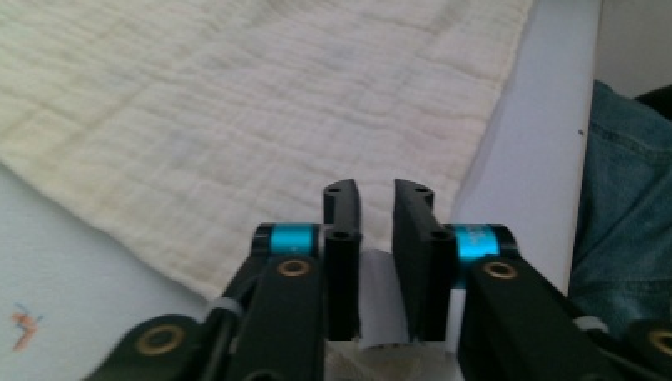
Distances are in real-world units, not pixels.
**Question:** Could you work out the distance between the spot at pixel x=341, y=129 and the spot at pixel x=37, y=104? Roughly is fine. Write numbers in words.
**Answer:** one hundred twenty-four millimetres

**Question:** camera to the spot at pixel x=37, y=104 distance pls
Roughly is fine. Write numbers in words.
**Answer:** one hundred forty-eight millimetres

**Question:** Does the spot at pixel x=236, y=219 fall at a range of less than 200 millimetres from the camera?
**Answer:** yes

